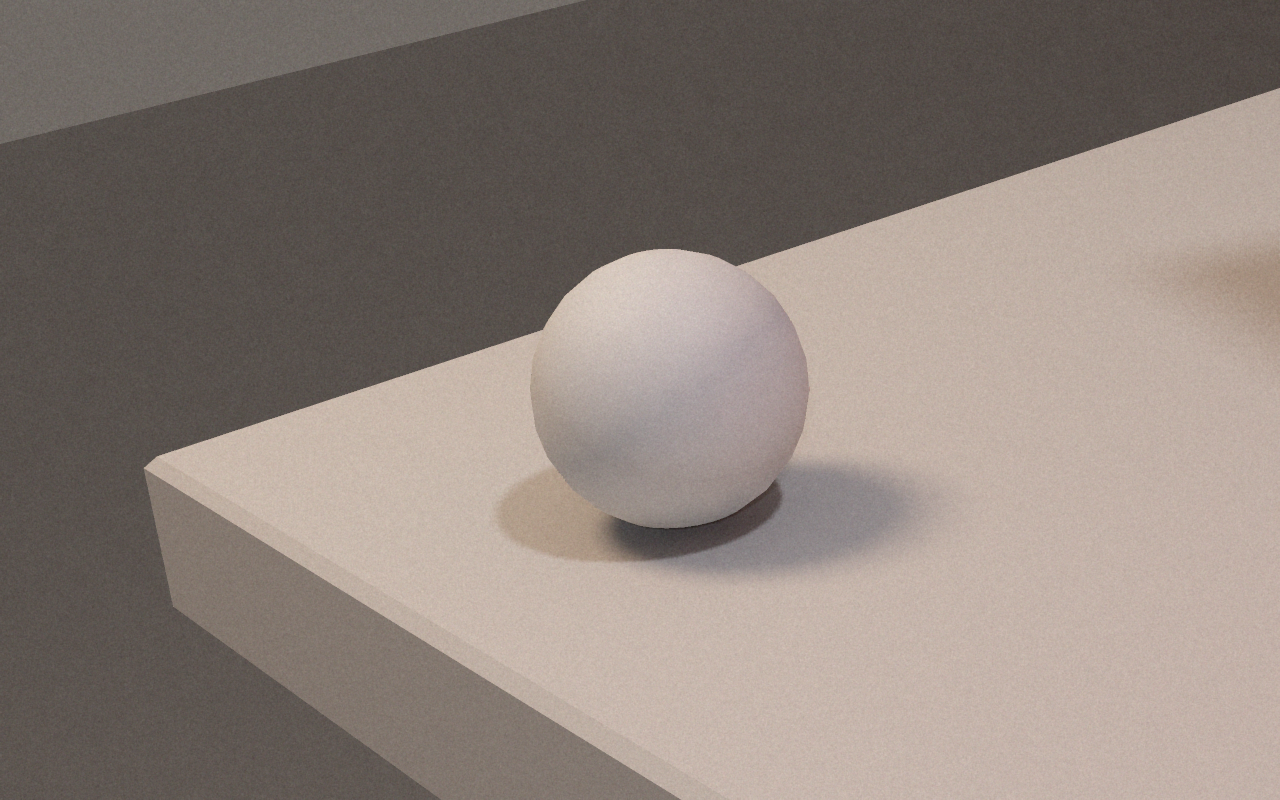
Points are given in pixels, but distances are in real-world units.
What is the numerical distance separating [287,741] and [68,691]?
0.276m

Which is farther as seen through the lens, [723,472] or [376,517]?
[376,517]

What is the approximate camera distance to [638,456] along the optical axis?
0.312 metres

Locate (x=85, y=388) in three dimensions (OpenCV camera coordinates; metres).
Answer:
(-0.731, -0.015, 3.031)

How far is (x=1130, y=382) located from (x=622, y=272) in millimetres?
93

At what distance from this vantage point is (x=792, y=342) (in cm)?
32.1

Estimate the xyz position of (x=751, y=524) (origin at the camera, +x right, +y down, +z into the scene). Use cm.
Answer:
(1.6, 1.8, 33.0)

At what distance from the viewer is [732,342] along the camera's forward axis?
12.27 inches

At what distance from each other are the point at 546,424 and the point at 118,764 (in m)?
1.784

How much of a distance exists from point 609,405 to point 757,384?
2.0 cm

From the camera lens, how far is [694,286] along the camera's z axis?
1.033ft

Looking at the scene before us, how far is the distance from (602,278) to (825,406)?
6.4 centimetres

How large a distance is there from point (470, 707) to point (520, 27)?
483.6 centimetres

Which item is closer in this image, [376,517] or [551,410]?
[551,410]

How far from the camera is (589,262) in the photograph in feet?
10.796

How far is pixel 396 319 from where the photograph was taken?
3.148 m

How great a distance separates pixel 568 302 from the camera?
322 mm

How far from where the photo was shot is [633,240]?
3369 millimetres

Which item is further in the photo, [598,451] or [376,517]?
[376,517]

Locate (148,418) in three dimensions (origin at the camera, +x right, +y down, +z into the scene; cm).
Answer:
(-61.7, 2.3, 288.6)

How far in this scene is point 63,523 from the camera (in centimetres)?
258.2
